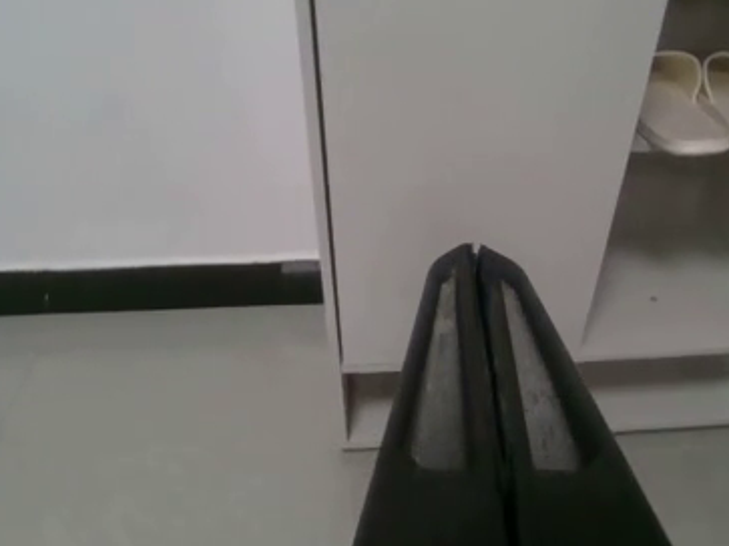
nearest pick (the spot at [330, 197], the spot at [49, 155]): the spot at [330, 197]
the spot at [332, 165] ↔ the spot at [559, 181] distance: 17.8cm
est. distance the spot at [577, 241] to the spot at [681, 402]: 32.7cm
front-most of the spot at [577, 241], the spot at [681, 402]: the spot at [577, 241]
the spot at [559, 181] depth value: 51.3cm
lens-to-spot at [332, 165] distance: 49.1cm
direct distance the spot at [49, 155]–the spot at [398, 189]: 47.3cm
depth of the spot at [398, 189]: 50.8cm
